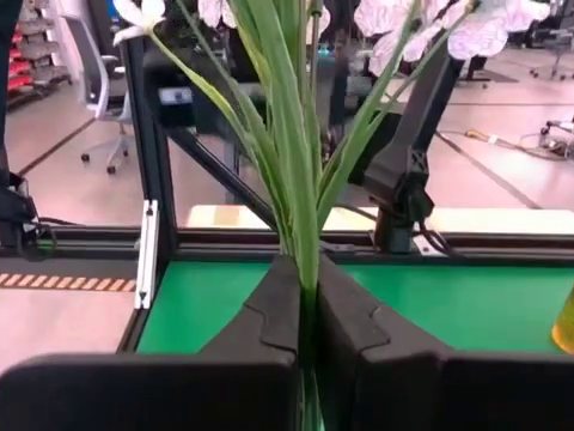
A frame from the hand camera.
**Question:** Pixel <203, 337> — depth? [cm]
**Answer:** 47.2 centimeters

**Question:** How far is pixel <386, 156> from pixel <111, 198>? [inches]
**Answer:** 94.5 inches

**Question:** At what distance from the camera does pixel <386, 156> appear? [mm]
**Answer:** 572 millimeters

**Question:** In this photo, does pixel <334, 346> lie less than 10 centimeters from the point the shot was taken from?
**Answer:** yes

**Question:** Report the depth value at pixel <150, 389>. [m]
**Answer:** 0.033 meters

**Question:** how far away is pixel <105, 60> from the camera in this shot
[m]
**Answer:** 2.663 meters

